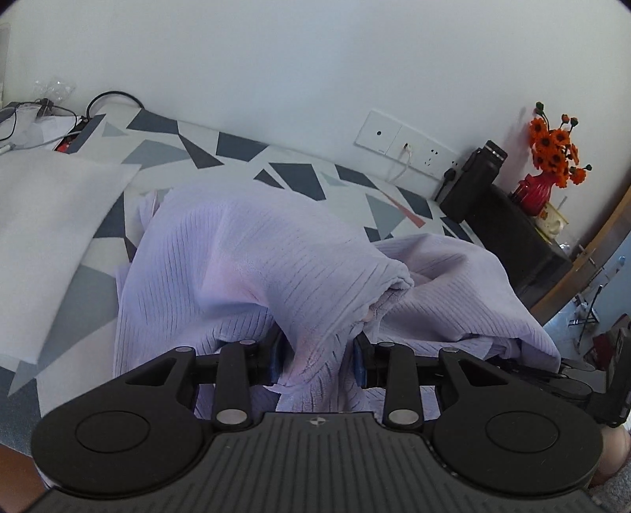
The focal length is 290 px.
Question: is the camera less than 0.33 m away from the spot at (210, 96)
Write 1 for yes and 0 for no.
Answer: 0

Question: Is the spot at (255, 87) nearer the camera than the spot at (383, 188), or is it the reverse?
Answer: The spot at (255, 87).

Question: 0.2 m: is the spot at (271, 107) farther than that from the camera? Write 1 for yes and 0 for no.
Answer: 1

